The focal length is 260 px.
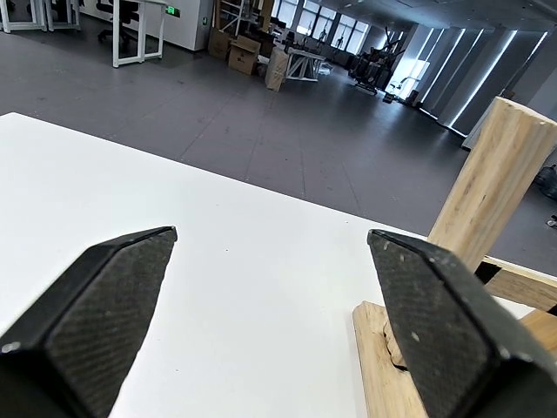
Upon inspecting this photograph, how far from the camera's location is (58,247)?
10.38 inches

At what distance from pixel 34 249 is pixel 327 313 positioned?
0.998 ft

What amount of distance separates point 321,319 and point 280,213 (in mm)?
191

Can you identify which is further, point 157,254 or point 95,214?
point 95,214

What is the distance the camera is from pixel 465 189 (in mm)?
177

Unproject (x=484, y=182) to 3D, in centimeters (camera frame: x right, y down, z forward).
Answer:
(12.7, -2.5, 16.3)

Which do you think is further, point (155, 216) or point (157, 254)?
point (155, 216)

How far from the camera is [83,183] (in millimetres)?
344

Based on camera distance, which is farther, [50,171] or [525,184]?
[50,171]

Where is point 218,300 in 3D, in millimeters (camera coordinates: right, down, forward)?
(-62, 79, 268)

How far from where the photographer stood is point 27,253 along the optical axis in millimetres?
249

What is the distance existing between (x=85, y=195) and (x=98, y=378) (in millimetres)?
345

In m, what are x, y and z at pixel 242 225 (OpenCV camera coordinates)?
(-0.053, 0.005, 0.372)

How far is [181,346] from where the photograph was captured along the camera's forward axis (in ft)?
0.733

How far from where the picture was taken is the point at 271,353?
241mm

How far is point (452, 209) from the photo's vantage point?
0.583 feet

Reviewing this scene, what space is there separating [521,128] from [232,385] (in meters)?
0.257

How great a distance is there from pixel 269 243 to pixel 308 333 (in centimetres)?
13.3

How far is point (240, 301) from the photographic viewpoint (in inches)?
10.81

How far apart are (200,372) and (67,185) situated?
291mm

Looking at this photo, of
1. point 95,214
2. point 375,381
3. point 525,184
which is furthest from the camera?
point 95,214

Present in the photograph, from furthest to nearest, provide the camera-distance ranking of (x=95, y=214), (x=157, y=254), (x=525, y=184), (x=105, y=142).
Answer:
(x=105, y=142) → (x=95, y=214) → (x=525, y=184) → (x=157, y=254)

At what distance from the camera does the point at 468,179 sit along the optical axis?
17.6 cm
